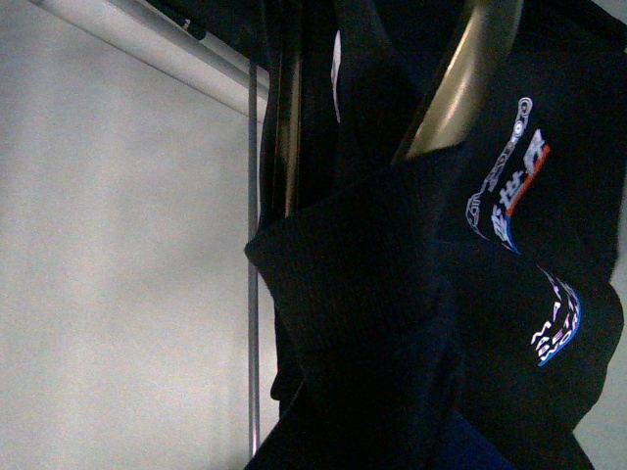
The spot at (345,425) and the spot at (356,398): distance, in cm? Answer in JSON.

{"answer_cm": 0.5}

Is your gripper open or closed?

My gripper is at least partly open, with a gap between its two metallic fingers.

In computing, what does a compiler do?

A compiler translates source code written by people into a form a computer can run, such as machine code.

How far do you reckon the clothes at (392,294) is from the spot at (303,401), in cm? Answer in JSON.

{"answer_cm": 2.4}

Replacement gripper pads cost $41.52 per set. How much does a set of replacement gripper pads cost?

A set of replacement gripper pads costs $41.52.

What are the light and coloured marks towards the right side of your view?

Printed lettering and designs

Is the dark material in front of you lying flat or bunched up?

Bunched up

